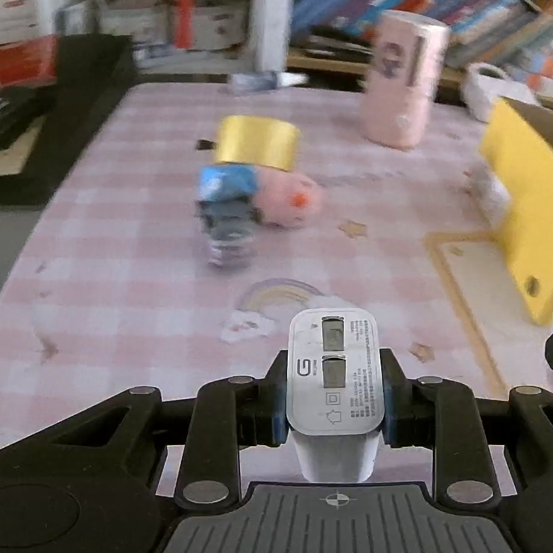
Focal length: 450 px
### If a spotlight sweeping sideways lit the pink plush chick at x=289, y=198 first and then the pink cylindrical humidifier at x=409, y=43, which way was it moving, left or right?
right

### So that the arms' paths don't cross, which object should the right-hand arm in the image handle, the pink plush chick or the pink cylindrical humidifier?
the pink cylindrical humidifier

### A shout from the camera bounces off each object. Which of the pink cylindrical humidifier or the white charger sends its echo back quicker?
the white charger

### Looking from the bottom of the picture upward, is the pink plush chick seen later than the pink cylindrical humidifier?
no

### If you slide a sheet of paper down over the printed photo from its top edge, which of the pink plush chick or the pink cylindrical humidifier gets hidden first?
the pink cylindrical humidifier

